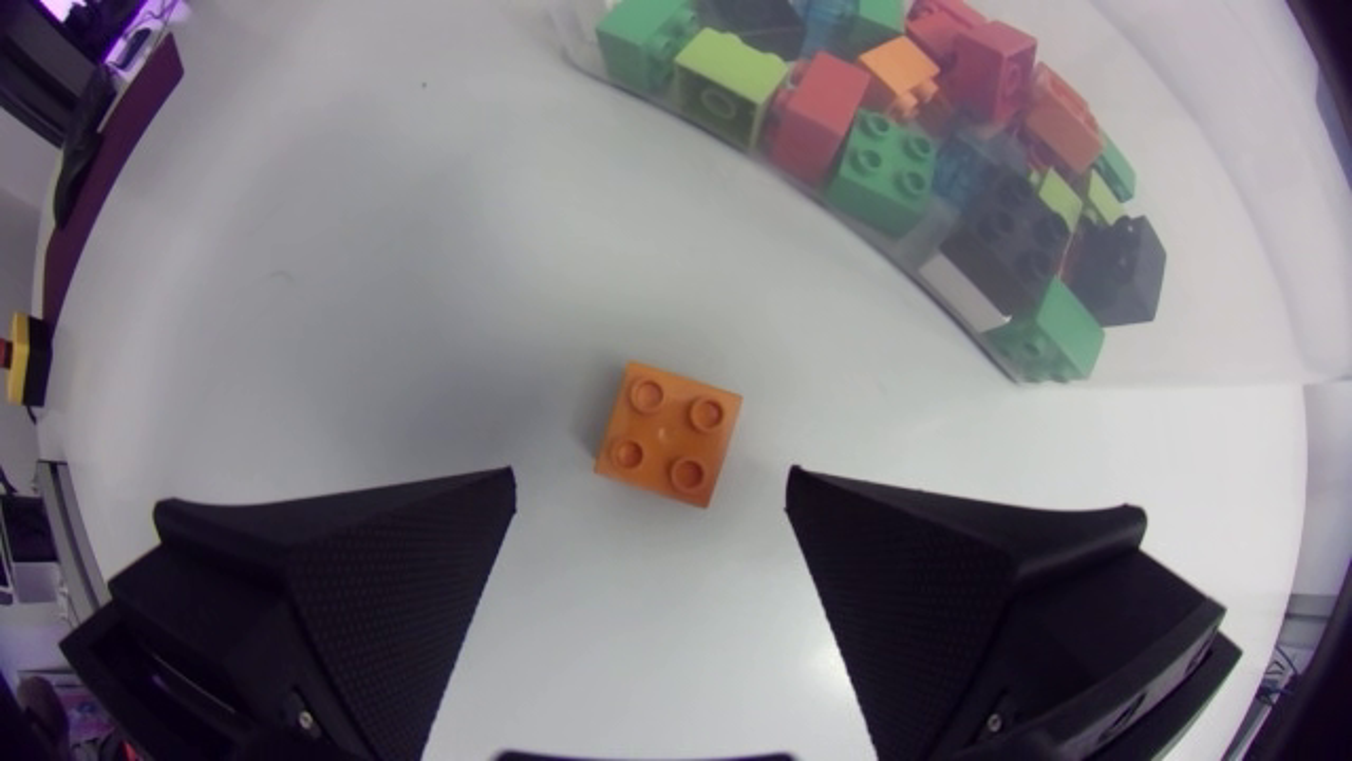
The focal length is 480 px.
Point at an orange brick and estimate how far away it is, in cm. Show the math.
Position in the image: (666, 432)
Edge pixels: (610, 415), (726, 454)
Apparent size = √((726 − 610)² + (454 − 415)²) = 122 px
Physical size ≈ 3.2 cm
Depth = focal length × physical size ÷ apparent size = 480 × 3.2 ÷ 122 = 12.6 cm
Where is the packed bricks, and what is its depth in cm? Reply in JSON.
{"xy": [953, 127], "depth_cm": 8.0}
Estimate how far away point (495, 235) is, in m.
0.155
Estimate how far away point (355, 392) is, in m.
0.146
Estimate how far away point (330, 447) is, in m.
0.143
